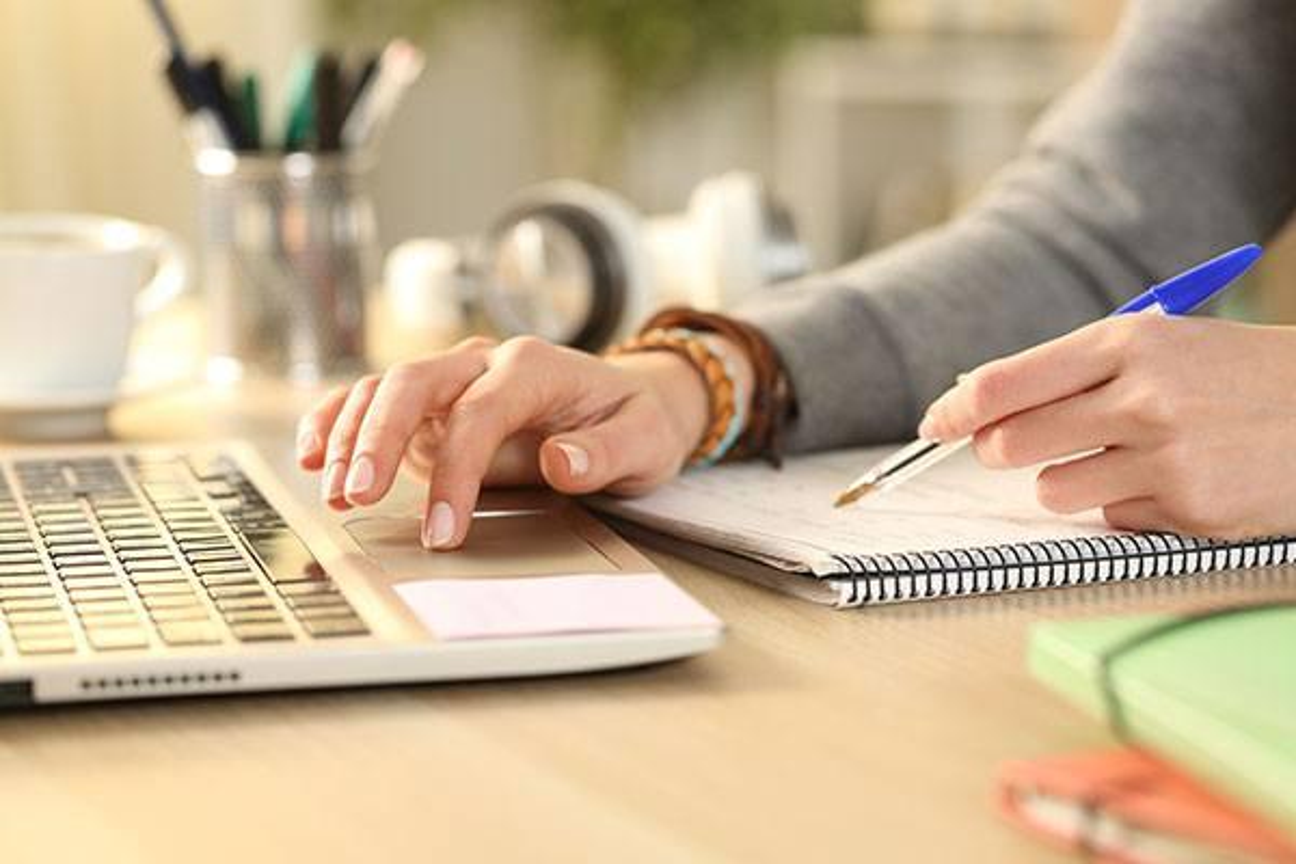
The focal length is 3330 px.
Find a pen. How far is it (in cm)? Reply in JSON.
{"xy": [1145, 301], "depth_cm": 94.3}
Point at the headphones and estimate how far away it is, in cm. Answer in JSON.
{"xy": [601, 260], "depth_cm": 134.3}
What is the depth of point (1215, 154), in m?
1.233
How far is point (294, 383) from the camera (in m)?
1.318
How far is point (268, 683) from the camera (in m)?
0.807
